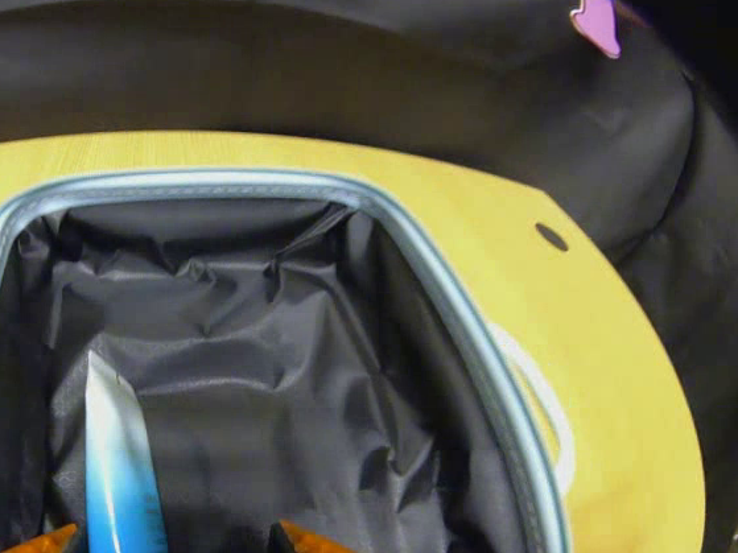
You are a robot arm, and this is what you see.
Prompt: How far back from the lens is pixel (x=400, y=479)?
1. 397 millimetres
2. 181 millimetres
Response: 2. 181 millimetres

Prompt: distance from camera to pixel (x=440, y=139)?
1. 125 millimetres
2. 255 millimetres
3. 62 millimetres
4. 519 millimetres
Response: 4. 519 millimetres

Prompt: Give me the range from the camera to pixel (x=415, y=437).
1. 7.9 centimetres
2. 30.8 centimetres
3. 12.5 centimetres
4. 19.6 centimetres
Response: 4. 19.6 centimetres

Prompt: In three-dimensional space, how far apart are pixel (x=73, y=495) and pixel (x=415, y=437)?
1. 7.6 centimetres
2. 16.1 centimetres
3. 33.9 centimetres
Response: 2. 16.1 centimetres

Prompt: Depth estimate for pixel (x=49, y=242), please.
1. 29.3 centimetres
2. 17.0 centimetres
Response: 2. 17.0 centimetres

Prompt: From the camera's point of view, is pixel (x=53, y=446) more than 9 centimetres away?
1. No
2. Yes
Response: 2. Yes

